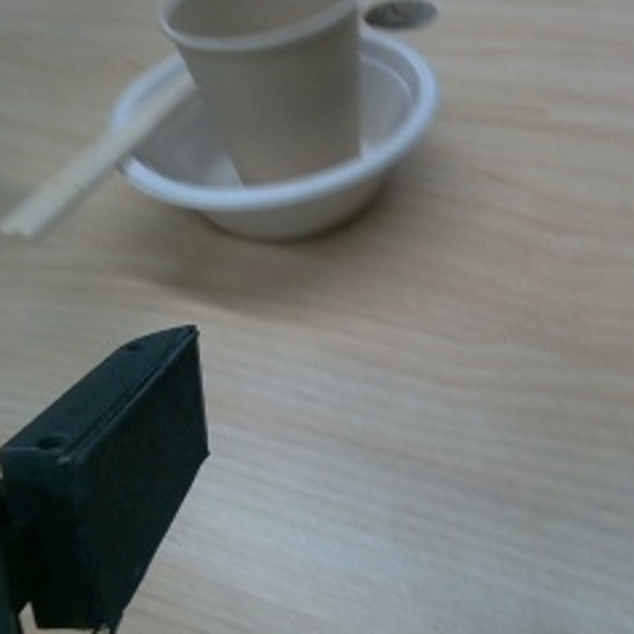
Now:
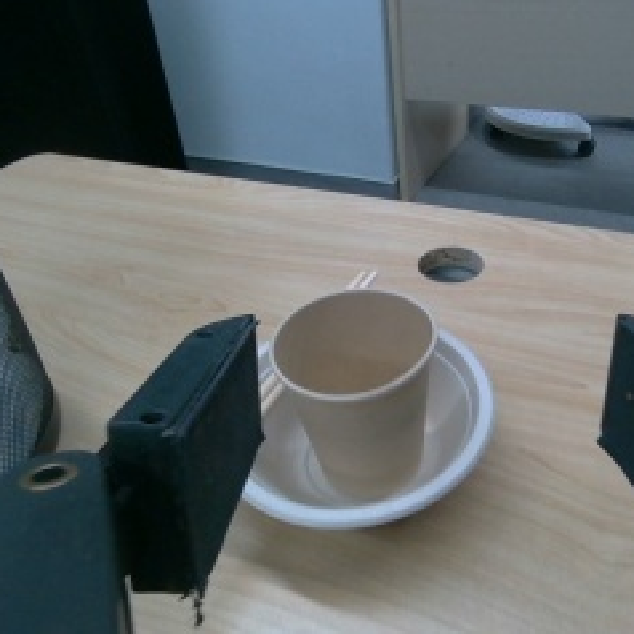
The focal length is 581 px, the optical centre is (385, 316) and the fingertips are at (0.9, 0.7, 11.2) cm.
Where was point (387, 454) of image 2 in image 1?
[309, 143]
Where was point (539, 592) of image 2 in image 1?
[489, 290]
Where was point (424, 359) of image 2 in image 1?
[340, 9]
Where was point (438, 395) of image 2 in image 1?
[376, 102]
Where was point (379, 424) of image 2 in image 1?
[295, 94]
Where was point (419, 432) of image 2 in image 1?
[353, 142]
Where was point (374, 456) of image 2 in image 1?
[295, 146]
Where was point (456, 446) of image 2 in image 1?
[392, 131]
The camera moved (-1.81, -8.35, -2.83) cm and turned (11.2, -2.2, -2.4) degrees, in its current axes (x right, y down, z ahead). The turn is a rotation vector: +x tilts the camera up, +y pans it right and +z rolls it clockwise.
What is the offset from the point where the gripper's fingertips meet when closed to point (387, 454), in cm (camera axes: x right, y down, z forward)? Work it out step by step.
Same point in image 1: (309, 143)
Lens distortion: small
Corrected for the turn = (309, 143) rotated by (-11.2, 2.2, 2.4) degrees = (339, 259)
Shift in y = 259 - 454 = -195 px
Pixels from centre = 259 - 316 = -57 px
Depth = (focal length * move down - pixels from centre * move ahead) / shift = (581 * (-8.35) - (-57) * (-2.83)) / (-195) = (-4851.35 - 161.31) / (-195) = -5012.66 / (-195) = 25.7 cm
Right of the camera = (x - centre x) * depth / focal length = (387 - 385) * 25.7 / 581 = 0.1 cm
Down from the camera = (y - centre y) * depth / focal length = (454 - 316) * 25.7 / 581 = 6.1 cm
Offset = (right, down, depth) - fingertips = (0.1, 6.1, 25.7) - (0.9, 0.7, 11.2) = (-0.8, 5.4, 14.5) cm
Would the fingertips close on that exact spot? no
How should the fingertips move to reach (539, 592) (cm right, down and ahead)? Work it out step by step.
Same point in image 1: (489, 290)
Lens distortion: small
Corrected for the turn = (489, 290) rotated by (-11.2, 2.2, 2.4) degrees = (512, 409)
Shift in y = 409 - 592 = -183 px
Pixels from centre = 409 - 316 = 93 px
Depth = (focal length * move down - pixels from centre * move ahead) / shift = (581 * (-8.35) - 93 * (-2.83)) / (-183) = (-4851.35 - (-263.19)) / (-183) = -4588.16 / (-183) = 25.1 cm
Right of the camera = (x - centre x) * depth / focal length = (539 - 385) * 25.1 / 581 = 6.7 cm
Down from the camera = (y - centre y) * depth / focal length = (592 - 316) * 25.1 / 581 = 11.9 cm
Offset = (right, down, depth) - fingertips = (6.7, 11.9, 25.1) - (0.9, 0.7, 11.2) = (5.8, 11.2, 13.9) cm
Would the fingertips close on that exact spot? no
